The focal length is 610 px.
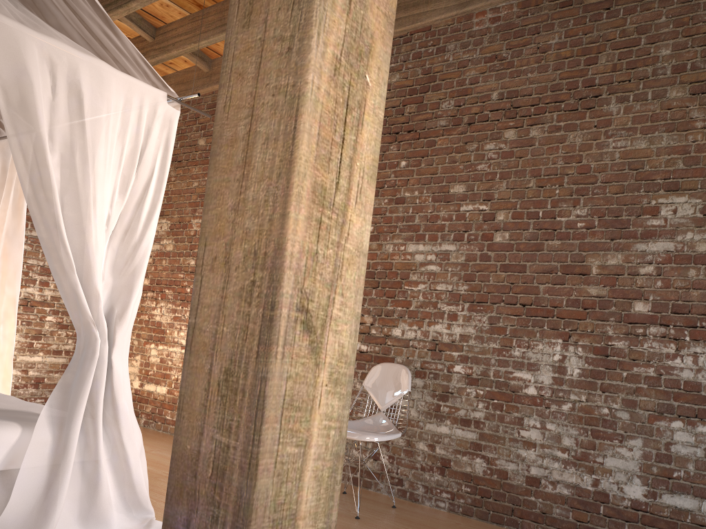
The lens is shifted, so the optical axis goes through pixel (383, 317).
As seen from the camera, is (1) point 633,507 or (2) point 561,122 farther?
(2) point 561,122

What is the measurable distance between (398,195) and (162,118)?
185 cm

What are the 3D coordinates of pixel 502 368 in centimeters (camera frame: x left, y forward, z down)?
(-74, 376, 32)

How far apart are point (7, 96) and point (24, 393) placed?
4298 mm

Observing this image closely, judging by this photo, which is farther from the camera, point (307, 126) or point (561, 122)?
point (561, 122)

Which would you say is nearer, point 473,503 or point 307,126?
point 307,126

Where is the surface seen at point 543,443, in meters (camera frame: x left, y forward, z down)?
(-0.94, 3.56, 0.74)

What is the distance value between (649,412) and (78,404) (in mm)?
2834

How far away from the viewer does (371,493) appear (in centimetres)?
413

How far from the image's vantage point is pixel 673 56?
338cm

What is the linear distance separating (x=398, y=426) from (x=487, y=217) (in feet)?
4.96

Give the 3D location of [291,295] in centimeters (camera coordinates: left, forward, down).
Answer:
(19, 127, -4)

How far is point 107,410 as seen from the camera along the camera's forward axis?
281 centimetres

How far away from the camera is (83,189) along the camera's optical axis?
2612 millimetres

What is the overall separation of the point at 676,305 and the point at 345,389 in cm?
245

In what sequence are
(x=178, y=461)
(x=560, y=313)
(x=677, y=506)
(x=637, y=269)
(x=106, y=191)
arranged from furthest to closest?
(x=560, y=313) > (x=637, y=269) > (x=677, y=506) > (x=106, y=191) > (x=178, y=461)

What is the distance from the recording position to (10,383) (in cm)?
385

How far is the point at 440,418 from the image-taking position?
3.95 m

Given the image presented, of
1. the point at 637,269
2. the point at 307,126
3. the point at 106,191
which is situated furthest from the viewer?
the point at 637,269

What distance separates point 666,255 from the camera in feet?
10.8

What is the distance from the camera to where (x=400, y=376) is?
157 inches

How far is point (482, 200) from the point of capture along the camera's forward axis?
3.94 meters

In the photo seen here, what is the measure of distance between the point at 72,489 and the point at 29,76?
1717 mm
